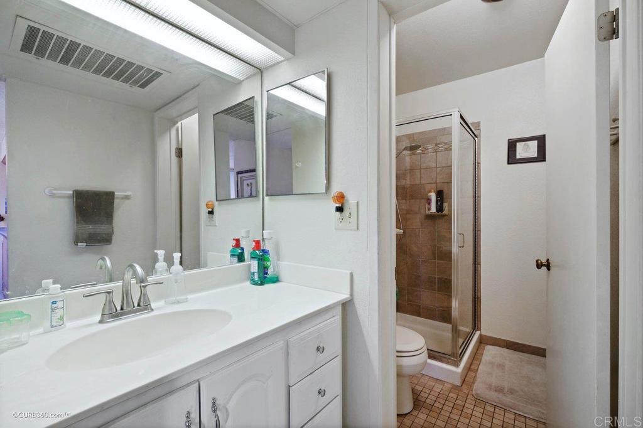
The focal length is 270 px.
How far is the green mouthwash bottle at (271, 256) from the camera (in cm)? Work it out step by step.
Endpoints: (268, 230), (272, 283)
Actual span ≈ 27.5 cm
Span in the image = √((272 - 268)² + (283 - 230)²) = 53 px
Depth = focal length × actual span / span in the image = 270 × 27.5 / 53 = 140.1 cm
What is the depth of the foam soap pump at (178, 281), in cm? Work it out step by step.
Endpoints: (179, 252), (174, 303)
Actual span ≈ 20.4 cm
Span in the image = √((179 - 174)² + (303 - 252)²) = 51 px
Depth = focal length × actual span / span in the image = 270 × 20.4 / 51 = 108.0 cm
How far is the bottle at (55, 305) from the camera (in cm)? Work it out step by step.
Endpoints: (54, 284), (54, 330)
Actual span ≈ 13.9 cm
Span in the image = 330 - 284 = 46 px
Depth = focal length × actual span / span in the image = 270 × 13.9 / 46 = 81.6 cm
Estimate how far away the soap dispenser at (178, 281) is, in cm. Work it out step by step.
Endpoints: (177, 252), (176, 303)
Actual span ≈ 20.3 cm
Span in the image = √((177 - 176)² + (303 - 252)²) = 51 px
Depth = focal length × actual span / span in the image = 270 × 20.3 / 51 = 107.5 cm
